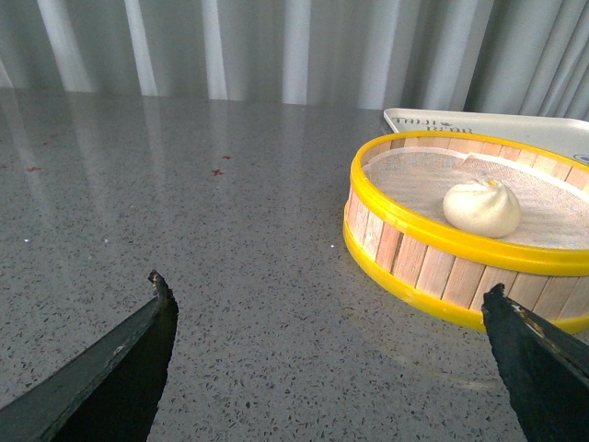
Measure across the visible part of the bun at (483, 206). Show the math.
Actual size ≈ 5.8 cm
Edge pixels: (445, 197), (520, 216)
Size in the image = √((520 - 445)² + (216 - 197)²) = 77 px
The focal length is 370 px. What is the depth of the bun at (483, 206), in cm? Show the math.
Distance = focal length × actual size / size in the image = 370 × 5.8 / 77 = 27.9 cm
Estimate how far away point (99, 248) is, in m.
0.298
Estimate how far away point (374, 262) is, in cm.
27.6
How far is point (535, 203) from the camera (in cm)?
34.2
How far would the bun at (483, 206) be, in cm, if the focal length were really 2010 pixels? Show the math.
Distance = focal length × actual size / size in the image = 2010 × 5.8 / 77 = 151.4 cm
